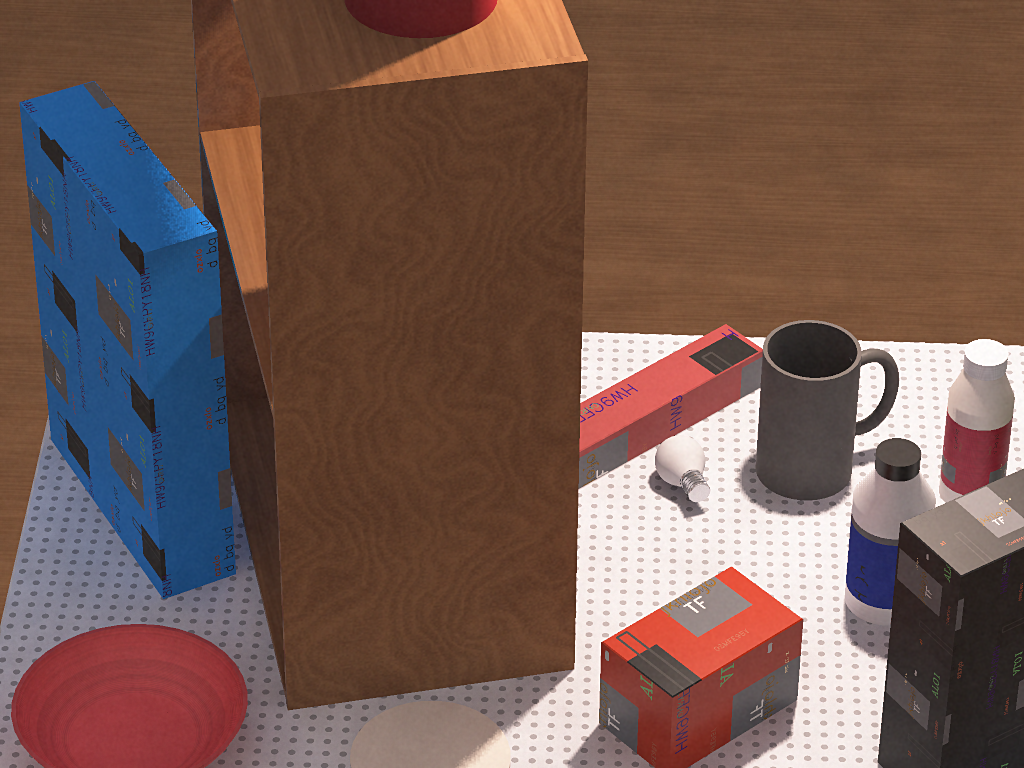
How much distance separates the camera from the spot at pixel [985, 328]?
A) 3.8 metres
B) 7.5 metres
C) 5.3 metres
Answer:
A
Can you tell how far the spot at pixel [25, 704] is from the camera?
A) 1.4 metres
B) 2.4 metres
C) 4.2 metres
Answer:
B
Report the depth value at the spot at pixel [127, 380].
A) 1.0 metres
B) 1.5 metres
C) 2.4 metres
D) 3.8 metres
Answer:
C
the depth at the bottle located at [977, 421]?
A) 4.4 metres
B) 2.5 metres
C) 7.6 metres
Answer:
B
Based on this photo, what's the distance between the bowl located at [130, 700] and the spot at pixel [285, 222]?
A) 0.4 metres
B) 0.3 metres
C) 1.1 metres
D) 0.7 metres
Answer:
A
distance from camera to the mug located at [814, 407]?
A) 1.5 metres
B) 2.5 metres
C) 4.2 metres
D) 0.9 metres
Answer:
B
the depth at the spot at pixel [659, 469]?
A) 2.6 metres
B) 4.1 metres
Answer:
A
